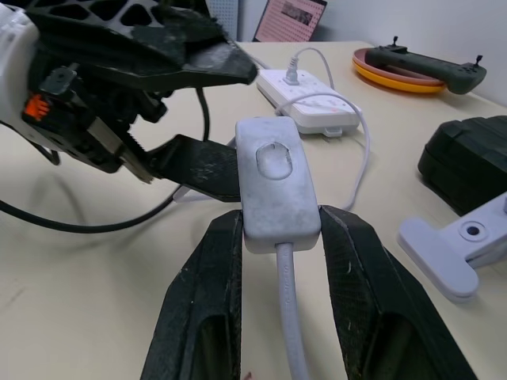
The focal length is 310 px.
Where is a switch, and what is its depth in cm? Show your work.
Location: (277, 186)
Endpoints: (240, 188), (312, 181)
Span in the image = √((312 - 240)² + (188 - 181)²) = 72 px
True span ≈ 2.4 cm
Depth = focal length × true span / span in the image = 310 × 2.4 / 72 = 10.3 cm
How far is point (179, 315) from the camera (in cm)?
6.0
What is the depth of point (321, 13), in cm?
98.0
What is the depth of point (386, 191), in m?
0.326
